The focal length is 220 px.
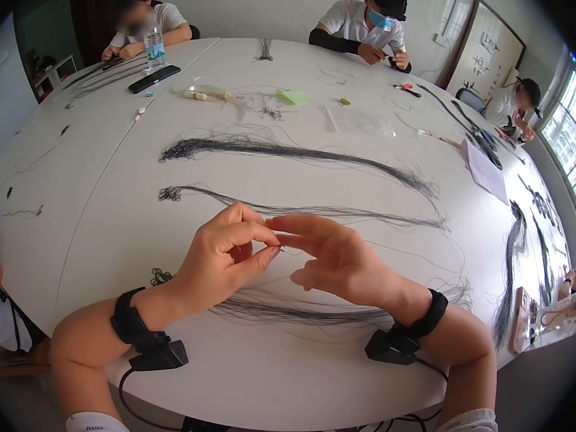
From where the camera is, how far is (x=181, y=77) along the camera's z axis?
49.7 centimetres

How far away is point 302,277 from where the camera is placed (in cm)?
20.3

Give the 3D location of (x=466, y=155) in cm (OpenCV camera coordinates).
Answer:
(52.7, -17.5, 46.8)

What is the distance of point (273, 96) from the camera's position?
44.3 cm

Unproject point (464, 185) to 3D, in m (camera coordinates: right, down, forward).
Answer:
(0.439, -0.076, 0.409)

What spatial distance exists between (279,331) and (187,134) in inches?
14.21

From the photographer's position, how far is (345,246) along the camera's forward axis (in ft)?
0.647

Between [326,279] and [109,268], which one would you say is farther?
[109,268]

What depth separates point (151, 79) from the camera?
1.608 ft

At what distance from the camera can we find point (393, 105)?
52.3 cm

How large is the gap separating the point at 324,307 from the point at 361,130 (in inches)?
14.14

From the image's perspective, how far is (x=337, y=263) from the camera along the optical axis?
7.94 inches

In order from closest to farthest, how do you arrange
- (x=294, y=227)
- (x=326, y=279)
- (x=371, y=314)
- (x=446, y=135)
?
(x=326, y=279) < (x=294, y=227) < (x=371, y=314) < (x=446, y=135)

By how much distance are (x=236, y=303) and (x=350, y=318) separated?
0.143m

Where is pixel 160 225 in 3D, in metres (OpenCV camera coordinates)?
(-0.181, 0.013, 0.277)

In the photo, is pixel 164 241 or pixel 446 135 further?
pixel 446 135

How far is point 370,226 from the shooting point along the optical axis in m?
0.316

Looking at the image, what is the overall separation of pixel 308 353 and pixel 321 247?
0.128 m

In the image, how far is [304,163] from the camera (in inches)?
13.93

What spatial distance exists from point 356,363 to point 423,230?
243 millimetres

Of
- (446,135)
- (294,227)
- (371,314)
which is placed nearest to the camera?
(294,227)

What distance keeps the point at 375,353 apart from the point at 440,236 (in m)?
0.251

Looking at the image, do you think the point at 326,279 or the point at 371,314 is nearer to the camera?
the point at 326,279
